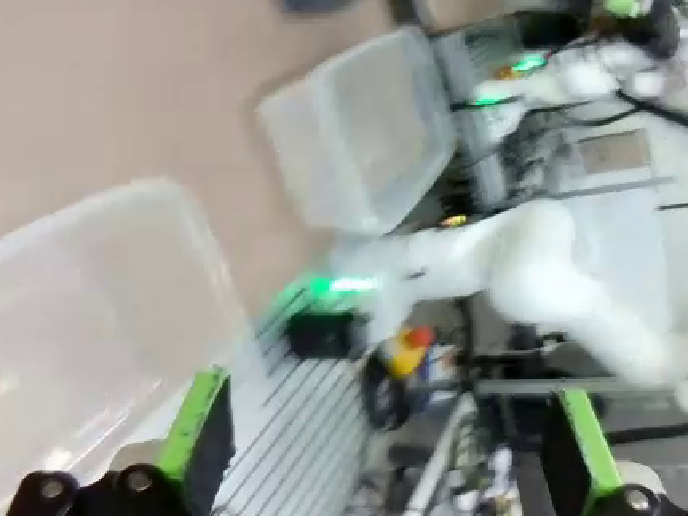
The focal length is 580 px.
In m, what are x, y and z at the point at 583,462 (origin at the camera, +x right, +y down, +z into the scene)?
(0.049, 0.042, 0.106)

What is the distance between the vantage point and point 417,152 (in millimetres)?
903

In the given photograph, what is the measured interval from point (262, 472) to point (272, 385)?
0.428ft

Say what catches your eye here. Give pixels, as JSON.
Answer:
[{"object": "transparent bin", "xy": [42, 334]}]

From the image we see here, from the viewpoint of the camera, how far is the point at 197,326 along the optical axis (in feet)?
1.787

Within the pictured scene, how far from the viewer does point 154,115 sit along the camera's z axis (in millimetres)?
520

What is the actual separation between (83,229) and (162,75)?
181 millimetres

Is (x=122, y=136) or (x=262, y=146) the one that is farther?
(x=262, y=146)

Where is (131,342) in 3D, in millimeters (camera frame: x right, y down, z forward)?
(-184, 73, 476)

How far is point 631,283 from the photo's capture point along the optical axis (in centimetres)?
204.8

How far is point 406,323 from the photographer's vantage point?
1.101 metres

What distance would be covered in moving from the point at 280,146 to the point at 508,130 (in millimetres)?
1416

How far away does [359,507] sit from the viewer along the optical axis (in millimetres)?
991

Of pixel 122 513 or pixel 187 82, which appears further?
pixel 187 82

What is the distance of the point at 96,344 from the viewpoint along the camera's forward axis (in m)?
0.445

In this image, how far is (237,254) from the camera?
60.2cm

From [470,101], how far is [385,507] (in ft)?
4.170
